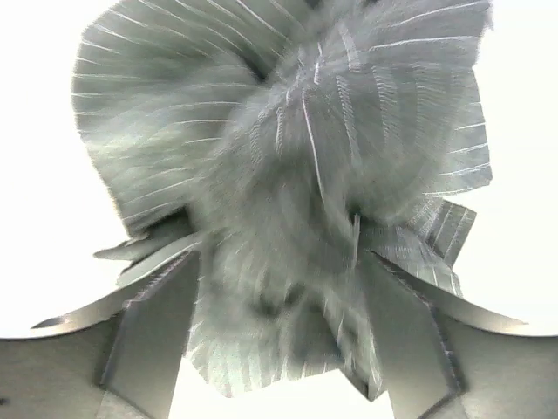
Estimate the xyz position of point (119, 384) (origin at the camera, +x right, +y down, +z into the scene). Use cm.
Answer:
(-3.7, 3.9, 7.7)

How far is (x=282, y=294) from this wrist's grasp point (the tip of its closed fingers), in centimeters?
4.1

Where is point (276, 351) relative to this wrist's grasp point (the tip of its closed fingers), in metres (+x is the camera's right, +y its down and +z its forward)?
(-0.001, 0.058, 0.042)

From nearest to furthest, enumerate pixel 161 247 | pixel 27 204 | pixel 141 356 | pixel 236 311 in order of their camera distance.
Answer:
pixel 141 356
pixel 236 311
pixel 161 247
pixel 27 204

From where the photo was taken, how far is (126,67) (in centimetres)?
21.5

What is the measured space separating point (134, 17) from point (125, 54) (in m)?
0.022

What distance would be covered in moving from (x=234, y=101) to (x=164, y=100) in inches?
1.75

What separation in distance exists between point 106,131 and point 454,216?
0.261 m

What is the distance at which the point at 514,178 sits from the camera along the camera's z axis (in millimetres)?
254

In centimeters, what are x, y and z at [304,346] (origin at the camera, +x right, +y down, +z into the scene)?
(1.2, 7.3, 18.9)

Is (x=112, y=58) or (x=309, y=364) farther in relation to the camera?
(x=112, y=58)

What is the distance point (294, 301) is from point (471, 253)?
16.8 cm

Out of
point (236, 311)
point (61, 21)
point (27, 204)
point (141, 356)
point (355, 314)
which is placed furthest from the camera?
point (27, 204)

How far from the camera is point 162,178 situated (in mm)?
227

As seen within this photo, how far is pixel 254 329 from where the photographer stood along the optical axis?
19.3 cm

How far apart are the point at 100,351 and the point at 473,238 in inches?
10.78

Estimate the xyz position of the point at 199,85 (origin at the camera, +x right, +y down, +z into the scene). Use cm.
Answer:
(-5.1, -7.8, 21.0)

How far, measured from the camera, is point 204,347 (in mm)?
198

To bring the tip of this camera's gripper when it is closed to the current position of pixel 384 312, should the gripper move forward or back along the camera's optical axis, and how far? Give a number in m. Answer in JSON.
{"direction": "back", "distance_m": 0.033}

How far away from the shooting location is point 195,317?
19.9cm

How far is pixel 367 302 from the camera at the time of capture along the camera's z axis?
141 millimetres

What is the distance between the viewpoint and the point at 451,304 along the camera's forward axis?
86 mm

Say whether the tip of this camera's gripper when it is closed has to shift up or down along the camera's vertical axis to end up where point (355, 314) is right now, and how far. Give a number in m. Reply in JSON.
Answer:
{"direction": "down", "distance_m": 0.032}

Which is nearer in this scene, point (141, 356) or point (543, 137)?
point (141, 356)

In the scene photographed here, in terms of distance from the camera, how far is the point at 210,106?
203 millimetres

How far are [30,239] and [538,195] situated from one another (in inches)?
17.86

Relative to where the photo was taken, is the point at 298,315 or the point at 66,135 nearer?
the point at 298,315
